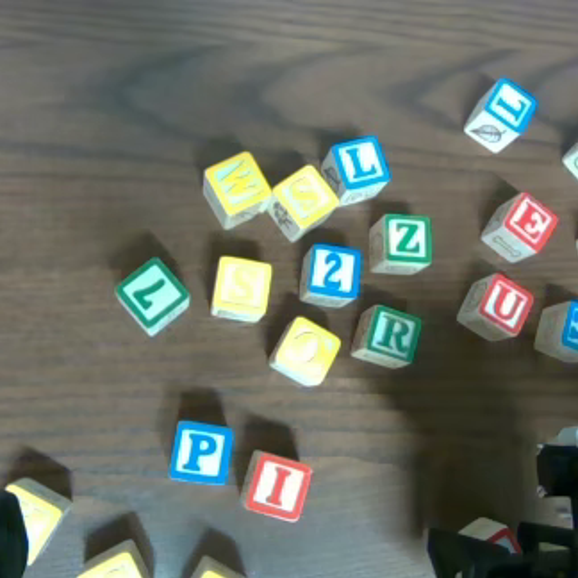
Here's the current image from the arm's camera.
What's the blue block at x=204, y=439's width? It's about 2.9 cm across.
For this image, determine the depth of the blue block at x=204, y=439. I'd estimate 31.1 cm.
